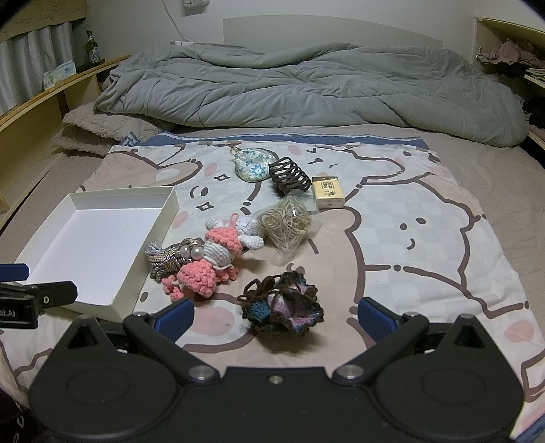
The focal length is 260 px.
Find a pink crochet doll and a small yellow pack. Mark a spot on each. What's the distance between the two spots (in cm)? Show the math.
Pink crochet doll: pixel (224, 243), depth ≈ 32.1 cm
Small yellow pack: pixel (328, 194), depth ≈ 44.5 cm
Difference in the image plane ≈ 18.0 cm
Depth difference = 44.5 - 32.1 = 12.4 cm
Total distance = √(difference in the image plane² + depth difference²) = √(18.0² + 12.4²) = 21.9 cm
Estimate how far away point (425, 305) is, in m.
0.294
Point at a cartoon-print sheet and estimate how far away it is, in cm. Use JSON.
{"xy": [411, 242], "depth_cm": 37.5}
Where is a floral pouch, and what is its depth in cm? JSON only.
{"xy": [252, 162], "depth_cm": 52.0}
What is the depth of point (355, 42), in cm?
90.8
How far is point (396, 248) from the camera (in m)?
0.368
